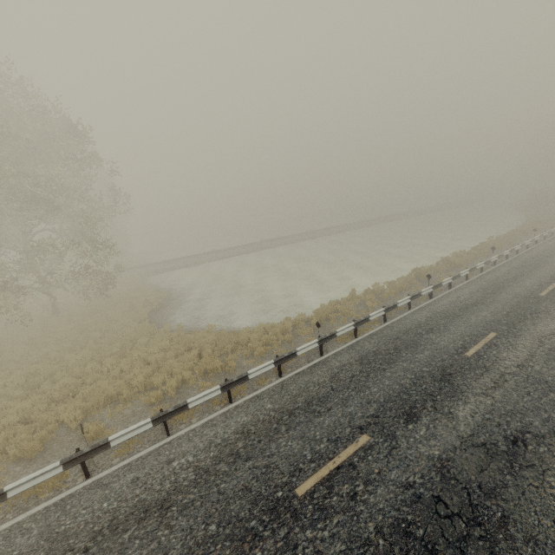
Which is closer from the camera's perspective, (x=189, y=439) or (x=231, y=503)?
(x=231, y=503)

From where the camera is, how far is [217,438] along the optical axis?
24.8 feet

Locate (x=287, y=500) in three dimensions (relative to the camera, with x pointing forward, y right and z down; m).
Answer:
(5.66, 0.20, 4.55)

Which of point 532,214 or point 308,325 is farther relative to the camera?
point 532,214

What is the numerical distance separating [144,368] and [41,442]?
403 centimetres

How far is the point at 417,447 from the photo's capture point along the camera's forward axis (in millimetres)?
6426

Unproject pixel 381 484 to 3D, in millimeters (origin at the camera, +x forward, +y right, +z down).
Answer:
(5738, 2143, 4277)

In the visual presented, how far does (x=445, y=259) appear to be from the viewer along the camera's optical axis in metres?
21.8

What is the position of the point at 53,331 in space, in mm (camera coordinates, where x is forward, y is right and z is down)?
(18219, -14717, 3558)

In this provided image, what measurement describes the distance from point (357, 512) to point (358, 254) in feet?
95.7

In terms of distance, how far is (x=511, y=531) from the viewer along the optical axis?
4750 mm

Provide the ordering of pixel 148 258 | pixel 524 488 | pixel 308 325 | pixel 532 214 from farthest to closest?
pixel 148 258
pixel 532 214
pixel 308 325
pixel 524 488

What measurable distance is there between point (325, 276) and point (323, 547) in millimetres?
21086

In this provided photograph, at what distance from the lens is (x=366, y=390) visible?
8523 millimetres

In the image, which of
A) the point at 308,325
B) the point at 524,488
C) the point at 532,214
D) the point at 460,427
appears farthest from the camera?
the point at 532,214

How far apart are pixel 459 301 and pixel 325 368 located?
8730 mm

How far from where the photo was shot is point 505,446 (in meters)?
6.22

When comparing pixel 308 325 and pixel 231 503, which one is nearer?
pixel 231 503

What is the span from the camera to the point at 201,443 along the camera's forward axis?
7480mm

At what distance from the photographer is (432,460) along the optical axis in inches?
240

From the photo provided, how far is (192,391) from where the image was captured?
33.2 ft

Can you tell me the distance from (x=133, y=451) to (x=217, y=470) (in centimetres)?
289
